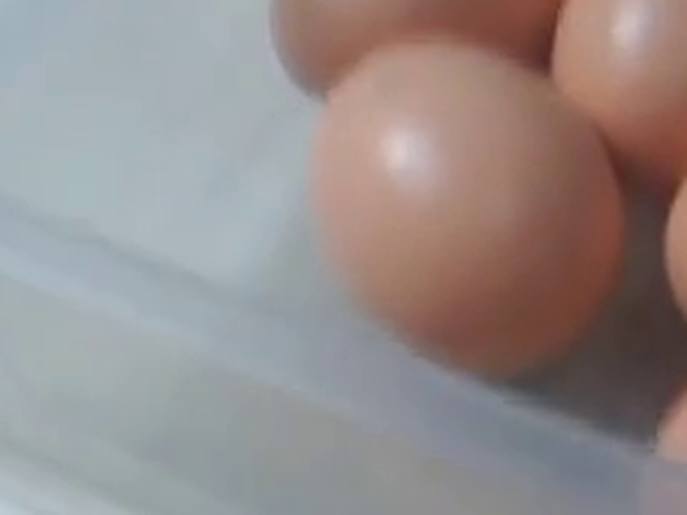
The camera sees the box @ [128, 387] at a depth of 21.5 centimeters.
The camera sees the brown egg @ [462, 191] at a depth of 21.2 centimeters.
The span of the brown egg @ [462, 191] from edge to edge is 5.2 centimeters.
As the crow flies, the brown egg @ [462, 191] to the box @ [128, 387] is 5.6 centimeters.
